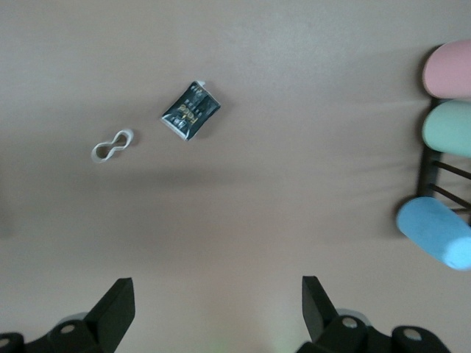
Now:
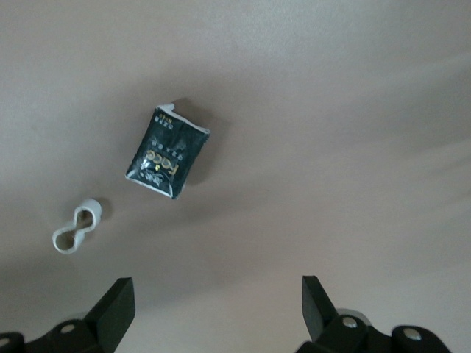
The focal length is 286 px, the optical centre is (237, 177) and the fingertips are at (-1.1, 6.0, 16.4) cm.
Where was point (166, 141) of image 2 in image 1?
[195, 102]
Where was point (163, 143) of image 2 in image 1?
[192, 103]
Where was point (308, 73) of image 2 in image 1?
[288, 89]
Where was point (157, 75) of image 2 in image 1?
[200, 63]
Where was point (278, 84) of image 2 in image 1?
[269, 90]
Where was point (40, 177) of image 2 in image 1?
[101, 104]
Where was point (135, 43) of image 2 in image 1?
[192, 40]
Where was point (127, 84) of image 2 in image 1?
[180, 62]
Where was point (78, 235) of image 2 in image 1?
[111, 151]
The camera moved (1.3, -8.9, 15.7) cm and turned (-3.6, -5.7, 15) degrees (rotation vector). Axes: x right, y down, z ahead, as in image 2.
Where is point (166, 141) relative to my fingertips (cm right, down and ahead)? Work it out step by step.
Match in image 1: (195, 102)
Lens distortion: small
With the camera's turn undone = (195, 102) rotated by (3.6, 5.7, -15) degrees = (203, 94)
Shift in y = 94 − 141 = -47 px
Pixels from centre = 94 − 177 = -83 px
Depth = (focal length × move down − pixels from centre × move ahead) / shift = (286 × (-8.9) − (-83) × 15.7) / (-47) = (-2545.4 − (-1303.1)) / (-47) = -1242.3 / (-47) = 26.4 cm
Right of the camera = (x − centre x) × depth / focal length = (166 − 237) × 26.4 / 286 = -6.6 cm
Down from the camera = (y − centre y) × depth / focal length = (141 − 177) × 26.4 / 286 = -3.3 cm
Offset = (right, down, depth) − fingertips = (-6.6, -3.3, 26.4) − (-1.1, 6.0, 16.4) = (-5.5, -9.3, 10.0) cm
Is that point where the fingertips would close? no
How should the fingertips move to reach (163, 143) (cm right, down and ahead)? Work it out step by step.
Match in image 1: (192, 103)
Lens distortion: small
With the camera's turn undone = (192, 103) rotated by (3.6, 5.7, -15) degrees = (200, 95)
Shift in y = 95 − 143 = -48 px
Pixels from centre = 95 − 177 = -82 px
Depth = (focal length × move down − pixels from centre × move ahead) / shift = (286 × (-8.9) − (-82) × 15.7) / (-48) = (-2545.4 − (-1287.4)) / (-48) = -1258 / (-48) = 26.2 cm
Right of the camera = (x − centre x) × depth / focal length = (163 − 237) × 26.2 / 286 = -6.8 cm
Down from the camera = (y − centre y) × depth / focal length = (143 − 177) × 26.2 / 286 = -3.1 cm
Offset = (right, down, depth) − fingertips = (-6.8, -3.1, 26.2) − (-1.1, 6.0, 16.4) = (-5.7, -9.1, 9.8) cm
Is that point where the fingertips would close? no
